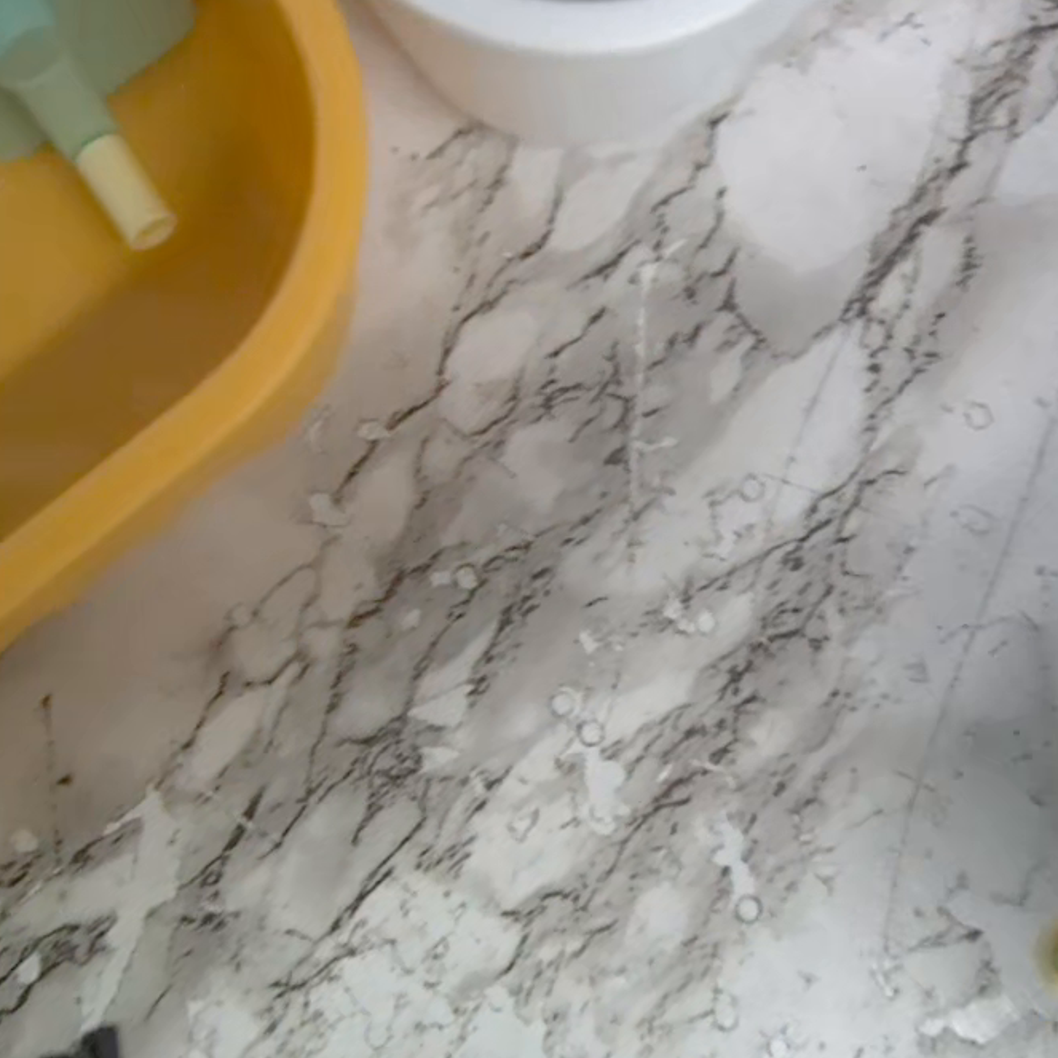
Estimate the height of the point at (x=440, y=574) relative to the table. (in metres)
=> Its height is 0.000m.
